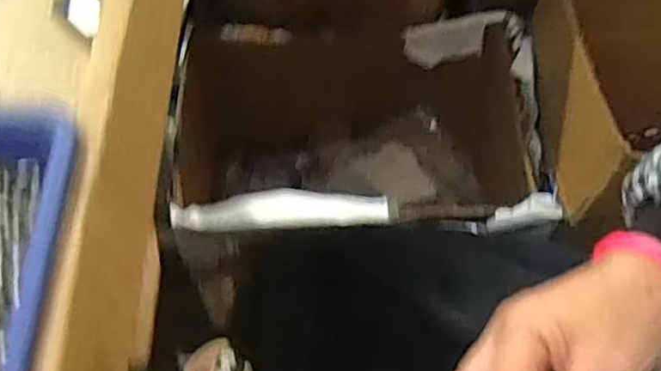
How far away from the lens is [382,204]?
0.69m

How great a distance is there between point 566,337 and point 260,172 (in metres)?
0.75

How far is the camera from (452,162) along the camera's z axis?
0.88m

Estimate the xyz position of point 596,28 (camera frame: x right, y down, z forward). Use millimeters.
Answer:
(343, -203, 814)

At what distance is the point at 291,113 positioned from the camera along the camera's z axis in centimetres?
93.7

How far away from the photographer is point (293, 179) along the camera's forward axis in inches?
39.59

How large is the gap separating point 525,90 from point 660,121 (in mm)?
448

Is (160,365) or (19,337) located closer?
(19,337)

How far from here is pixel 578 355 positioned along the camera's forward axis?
0.878 ft

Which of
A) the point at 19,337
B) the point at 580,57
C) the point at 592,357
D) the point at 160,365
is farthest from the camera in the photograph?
the point at 160,365

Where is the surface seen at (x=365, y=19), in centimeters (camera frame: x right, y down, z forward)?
(4.8, -22.5, 85.1)

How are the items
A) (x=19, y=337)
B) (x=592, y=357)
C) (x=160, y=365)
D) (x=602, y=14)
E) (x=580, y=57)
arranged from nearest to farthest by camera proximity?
(x=19, y=337), (x=592, y=357), (x=580, y=57), (x=602, y=14), (x=160, y=365)

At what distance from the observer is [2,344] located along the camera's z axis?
0.18 m

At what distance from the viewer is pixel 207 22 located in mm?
804

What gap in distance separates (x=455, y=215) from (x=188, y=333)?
507mm

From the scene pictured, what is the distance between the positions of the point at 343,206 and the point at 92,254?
1.596 ft

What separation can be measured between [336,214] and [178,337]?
0.45 meters

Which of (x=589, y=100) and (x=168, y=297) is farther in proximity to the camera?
(x=168, y=297)

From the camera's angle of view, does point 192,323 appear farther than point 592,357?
Yes

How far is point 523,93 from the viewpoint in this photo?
756 mm

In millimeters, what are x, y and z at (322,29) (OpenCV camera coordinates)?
(-10, -210, 846)

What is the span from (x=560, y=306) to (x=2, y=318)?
0.22 m

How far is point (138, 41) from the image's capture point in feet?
0.89
